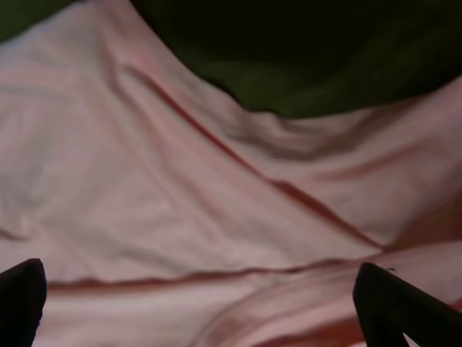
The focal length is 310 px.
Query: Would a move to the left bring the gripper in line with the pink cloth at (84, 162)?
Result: yes
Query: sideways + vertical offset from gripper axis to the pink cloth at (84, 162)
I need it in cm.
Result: left: 9.4, then down: 2.5
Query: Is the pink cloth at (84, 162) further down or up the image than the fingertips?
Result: up
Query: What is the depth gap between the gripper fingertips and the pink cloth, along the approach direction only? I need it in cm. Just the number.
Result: 15.8
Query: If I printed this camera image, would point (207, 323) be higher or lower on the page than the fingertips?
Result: lower
